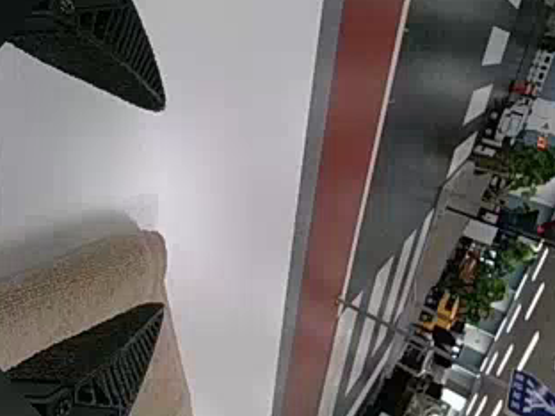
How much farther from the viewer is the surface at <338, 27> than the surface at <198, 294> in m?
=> 1.59 metres.
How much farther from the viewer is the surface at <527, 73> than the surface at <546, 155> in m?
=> 3.92 metres.
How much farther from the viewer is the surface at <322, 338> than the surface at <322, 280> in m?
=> 0.57 metres.
